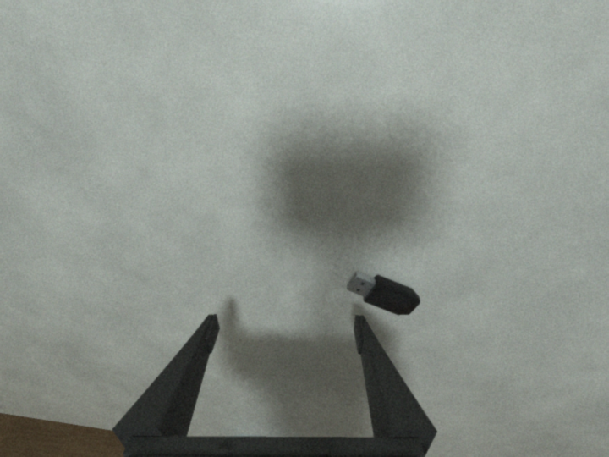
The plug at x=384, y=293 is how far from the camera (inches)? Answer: About 6.1 inches
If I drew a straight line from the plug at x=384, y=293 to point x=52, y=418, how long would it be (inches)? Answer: About 18.3 inches
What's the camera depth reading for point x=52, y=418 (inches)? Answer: About 13.8 inches
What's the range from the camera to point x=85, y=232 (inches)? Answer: About 6.7 inches
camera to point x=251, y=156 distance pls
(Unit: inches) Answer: About 5.2 inches
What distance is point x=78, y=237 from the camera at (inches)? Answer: About 6.9 inches
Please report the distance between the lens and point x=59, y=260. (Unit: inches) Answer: About 7.4 inches
